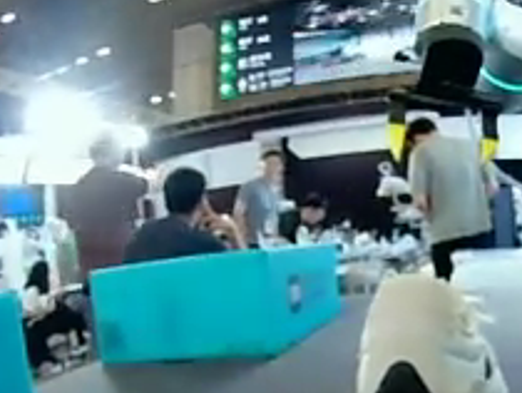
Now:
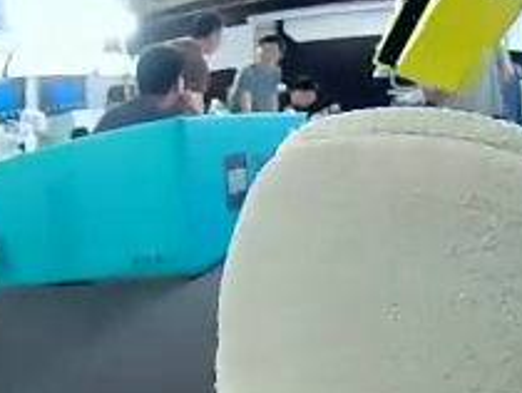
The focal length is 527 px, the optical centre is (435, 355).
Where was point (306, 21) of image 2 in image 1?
[310, 137]
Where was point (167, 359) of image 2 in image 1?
out of view
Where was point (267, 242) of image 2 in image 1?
[384, 305]
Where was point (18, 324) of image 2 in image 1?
[149, 380]
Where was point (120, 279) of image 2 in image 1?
[216, 357]
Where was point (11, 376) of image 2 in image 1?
out of view
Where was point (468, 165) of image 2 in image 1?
[426, 287]
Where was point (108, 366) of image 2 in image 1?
out of view
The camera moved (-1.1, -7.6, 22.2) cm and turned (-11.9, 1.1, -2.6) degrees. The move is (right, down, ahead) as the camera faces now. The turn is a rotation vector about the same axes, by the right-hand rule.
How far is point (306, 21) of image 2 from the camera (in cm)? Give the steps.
In image 1: (310, 137)
Lens distortion: too large to triangulate
Estimated depth ~ 516.6 cm
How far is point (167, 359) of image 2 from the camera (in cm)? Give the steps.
In image 1: out of view, so can't triangulate
Estimated depth ~ 27.7 cm
